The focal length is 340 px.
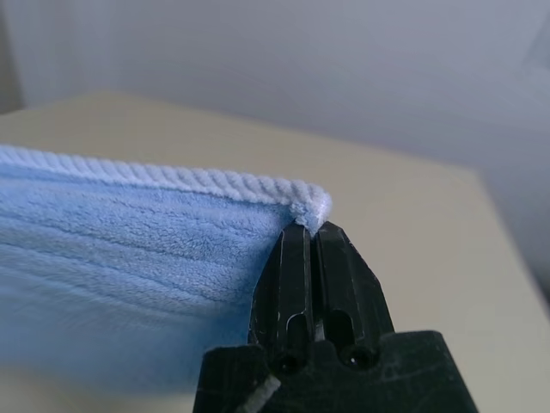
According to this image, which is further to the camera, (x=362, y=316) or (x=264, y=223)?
(x=264, y=223)

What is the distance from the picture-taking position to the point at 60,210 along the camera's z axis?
0.149 m

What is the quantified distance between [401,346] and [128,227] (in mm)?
116

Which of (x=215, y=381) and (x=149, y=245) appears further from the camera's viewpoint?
(x=149, y=245)

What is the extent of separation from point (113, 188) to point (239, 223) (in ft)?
0.191

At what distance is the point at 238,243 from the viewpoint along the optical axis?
0.134 metres

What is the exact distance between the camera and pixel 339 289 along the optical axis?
8.7 cm

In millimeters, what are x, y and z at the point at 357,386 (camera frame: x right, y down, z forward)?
(16, 33, 61)

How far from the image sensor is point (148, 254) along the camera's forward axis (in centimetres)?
14.5

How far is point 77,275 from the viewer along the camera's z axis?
15.8cm

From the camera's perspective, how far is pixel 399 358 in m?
0.066

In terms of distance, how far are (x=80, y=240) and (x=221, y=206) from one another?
70mm

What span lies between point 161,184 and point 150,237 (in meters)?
0.023

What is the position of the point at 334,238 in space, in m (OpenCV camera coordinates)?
(0.021, 0.010, 0.108)

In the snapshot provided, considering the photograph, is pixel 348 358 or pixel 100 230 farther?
pixel 100 230

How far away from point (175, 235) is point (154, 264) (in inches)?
0.73

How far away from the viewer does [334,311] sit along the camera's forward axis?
0.267 ft

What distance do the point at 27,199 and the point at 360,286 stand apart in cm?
15.1

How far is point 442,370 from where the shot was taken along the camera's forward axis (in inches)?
2.48

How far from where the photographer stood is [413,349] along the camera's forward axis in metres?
0.067

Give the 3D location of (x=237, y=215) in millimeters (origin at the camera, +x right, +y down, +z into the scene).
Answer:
(-13, 4, 132)
